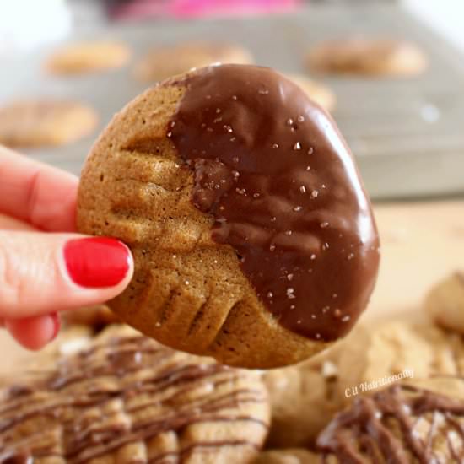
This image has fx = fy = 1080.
### What gripper opening do I need for the red nail polish @ x=97, y=261? Answer in cm. No need to be exact. Say it as you would aloud.
One centimetre.

### What gripper opening do I need for the cookie @ x=234, y=217? Answer in cm. No need to be exact. Say it as you would aloud.
Six centimetres.

### What's the z-distance of the red nail polish @ x=97, y=261 from the camera? Answer in cm. No need to be exact. Say it as you would aloud.
Twenty-one centimetres.

